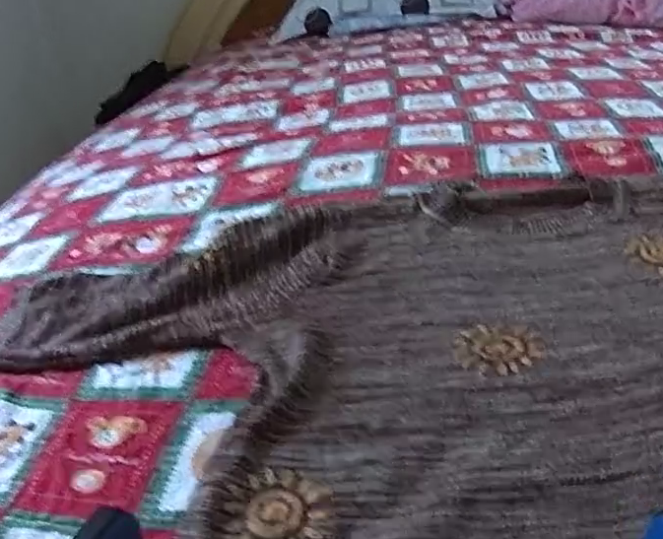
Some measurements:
range to the spot at (x=406, y=60): 110 centimetres
depth reading for the spot at (x=509, y=141): 63 centimetres
range to the spot at (x=283, y=461): 29 centimetres
depth diff the spot at (x=84, y=272) - the spot at (x=356, y=383): 19 centimetres
the spot at (x=296, y=9) z-depth: 163 centimetres
the spot at (x=283, y=461) to the spot at (x=84, y=272) dist: 32 centimetres
the spot at (x=433, y=59) distance to camera: 109 centimetres
